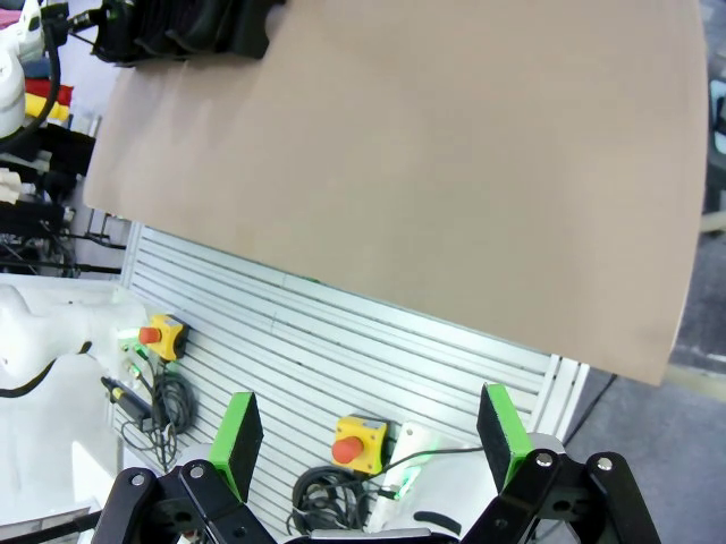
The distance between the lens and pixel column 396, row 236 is 51.1 centimetres.
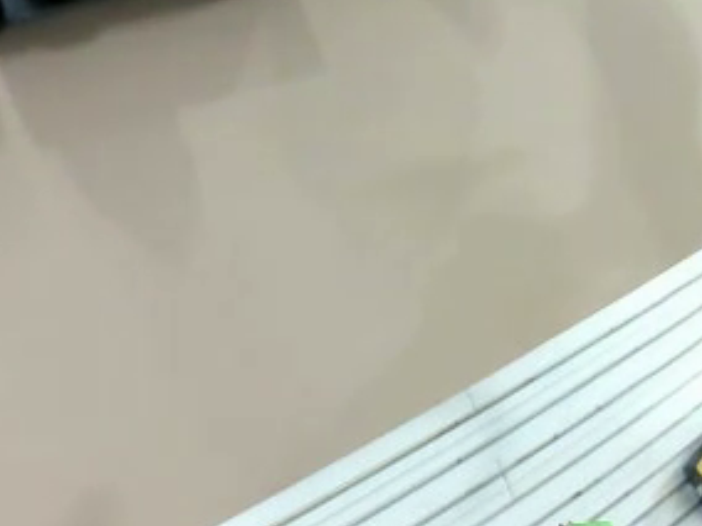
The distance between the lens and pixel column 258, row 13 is 62.3 centimetres.
